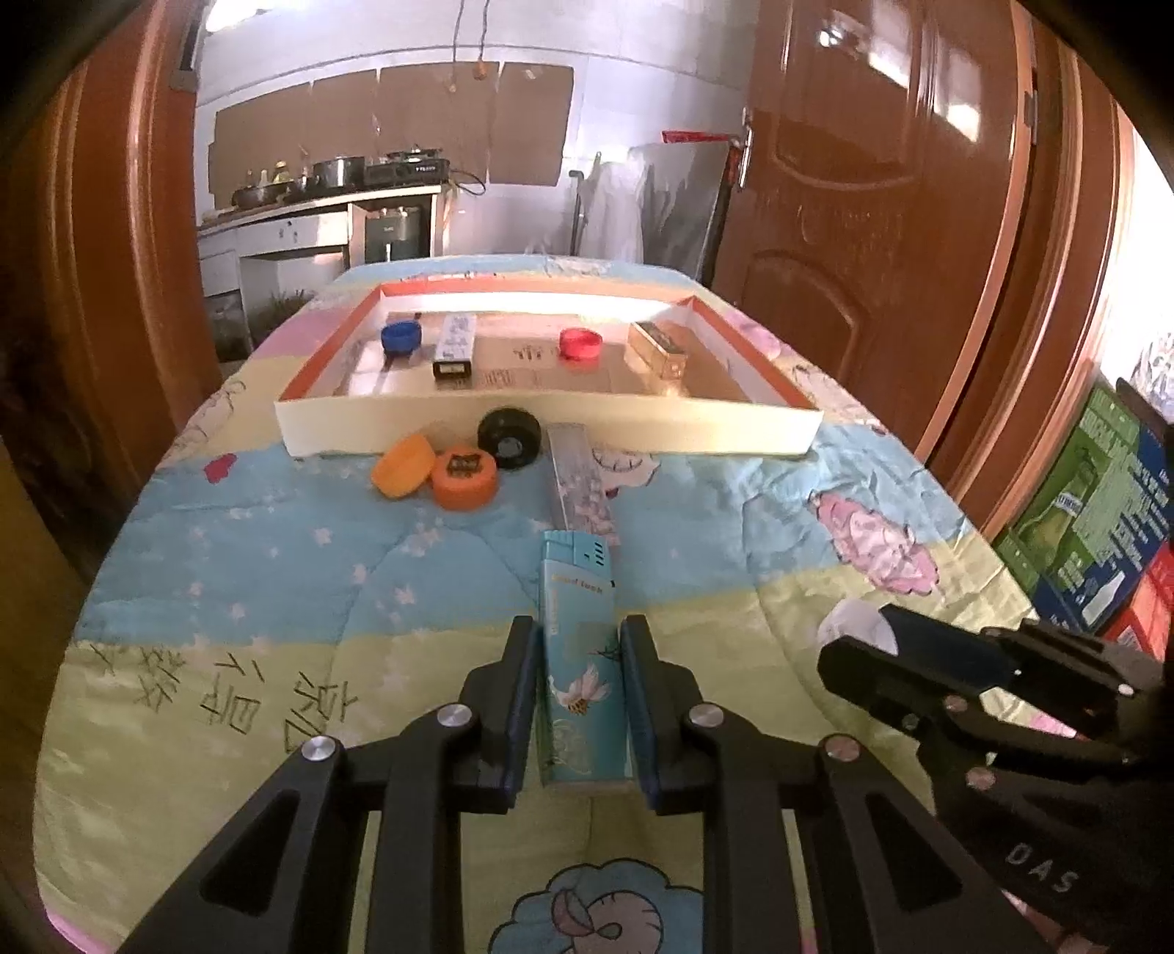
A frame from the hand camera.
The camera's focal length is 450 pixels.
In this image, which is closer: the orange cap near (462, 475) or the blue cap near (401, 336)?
The orange cap

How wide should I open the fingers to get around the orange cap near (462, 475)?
Around 2.8 cm

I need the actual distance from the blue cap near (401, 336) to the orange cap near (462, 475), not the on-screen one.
Around 15.5 cm

